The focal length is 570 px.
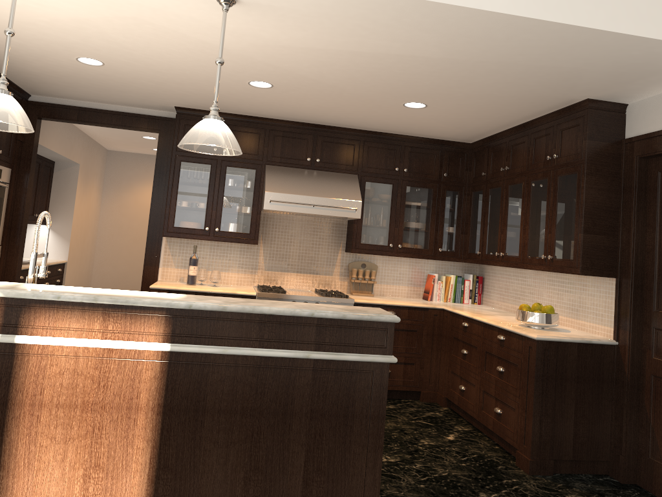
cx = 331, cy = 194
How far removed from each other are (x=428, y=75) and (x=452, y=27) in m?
0.84

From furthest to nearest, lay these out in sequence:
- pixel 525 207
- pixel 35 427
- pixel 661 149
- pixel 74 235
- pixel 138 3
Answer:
1. pixel 74 235
2. pixel 525 207
3. pixel 661 149
4. pixel 138 3
5. pixel 35 427

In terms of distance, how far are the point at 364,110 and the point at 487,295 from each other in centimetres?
244

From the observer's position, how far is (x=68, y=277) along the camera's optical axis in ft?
24.5

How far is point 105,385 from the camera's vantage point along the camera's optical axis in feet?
7.95

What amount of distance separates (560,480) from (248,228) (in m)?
3.31

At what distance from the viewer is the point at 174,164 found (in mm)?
5463

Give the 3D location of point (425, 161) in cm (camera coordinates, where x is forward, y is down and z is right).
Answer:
(593, -34, 98)

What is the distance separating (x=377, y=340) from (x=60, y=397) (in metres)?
1.38

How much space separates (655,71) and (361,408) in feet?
8.56

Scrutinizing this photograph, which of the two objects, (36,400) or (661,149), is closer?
(36,400)

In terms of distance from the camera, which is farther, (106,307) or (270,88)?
(270,88)

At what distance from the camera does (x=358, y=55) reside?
3.60m

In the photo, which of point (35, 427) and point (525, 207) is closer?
point (35, 427)

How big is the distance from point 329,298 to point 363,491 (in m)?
2.71

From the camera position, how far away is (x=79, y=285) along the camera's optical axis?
8.13 metres

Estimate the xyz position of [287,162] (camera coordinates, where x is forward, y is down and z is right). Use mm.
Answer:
(5662, -321, -433)

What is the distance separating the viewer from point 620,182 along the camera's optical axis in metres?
4.09

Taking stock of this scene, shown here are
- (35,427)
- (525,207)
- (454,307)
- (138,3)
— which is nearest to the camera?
(35,427)

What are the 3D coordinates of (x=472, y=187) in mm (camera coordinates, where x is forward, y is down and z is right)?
(5894, -74, 1465)

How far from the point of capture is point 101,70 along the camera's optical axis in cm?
446

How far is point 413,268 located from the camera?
6127 millimetres

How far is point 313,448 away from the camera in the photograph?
2559 mm
